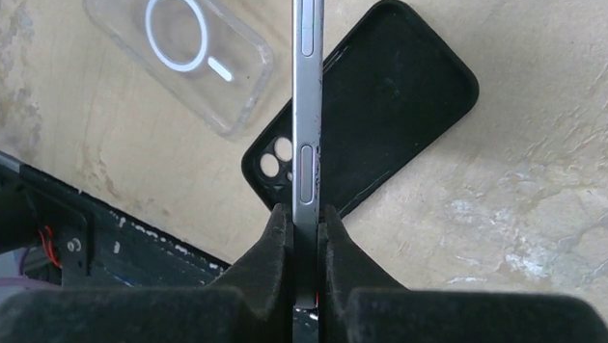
<question>Need depth of the point at x=96, y=45 from the camera.</question>
<answer>14.1 in</answer>
<question>I want to know how far the point at x=169, y=153 is from the camera.</question>
<answer>13.4 in</answer>
<question>The point at x=334, y=24 or the point at x=593, y=257: which one is nearer the camera?</question>
<answer>the point at x=593, y=257</answer>
<question>What's the straight distance from the point at x=334, y=24 over to the point at x=310, y=218?</question>
<answer>6.5 in</answer>
